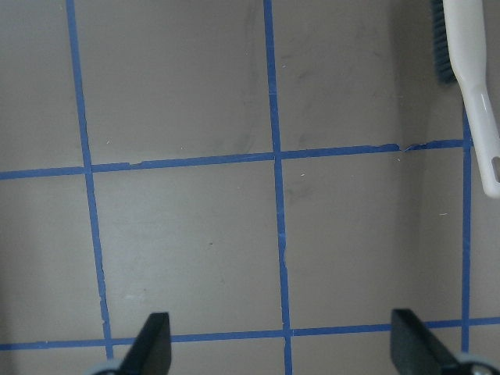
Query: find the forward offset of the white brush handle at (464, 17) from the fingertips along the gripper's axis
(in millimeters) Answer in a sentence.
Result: The gripper's remaining advance to be level with the white brush handle at (464, 17) is 242 millimeters.
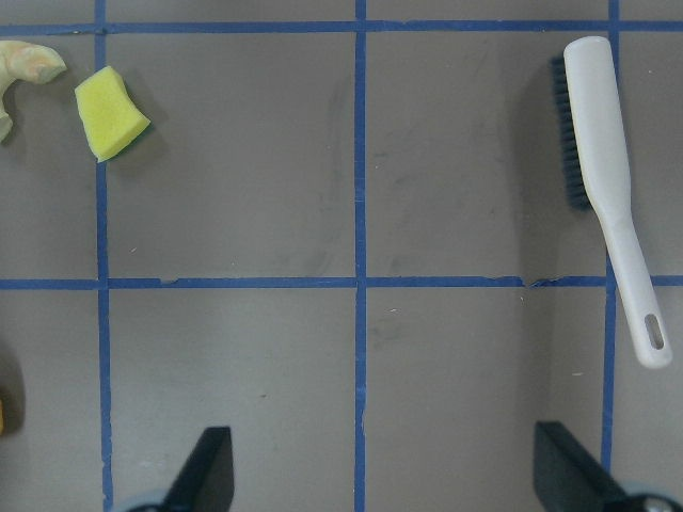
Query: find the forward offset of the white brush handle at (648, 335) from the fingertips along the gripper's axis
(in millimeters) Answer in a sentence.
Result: The gripper's remaining advance to be level with the white brush handle at (648, 335) is 224 millimeters.
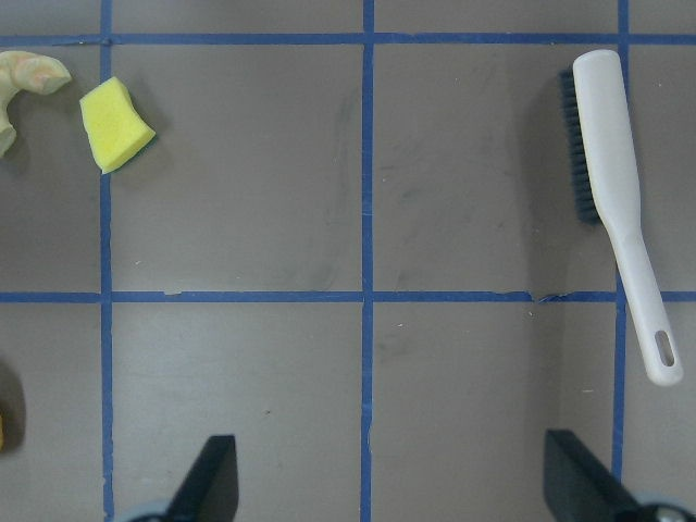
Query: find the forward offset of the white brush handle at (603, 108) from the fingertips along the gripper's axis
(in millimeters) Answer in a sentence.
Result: The gripper's remaining advance to be level with the white brush handle at (603, 108) is 269 millimeters.
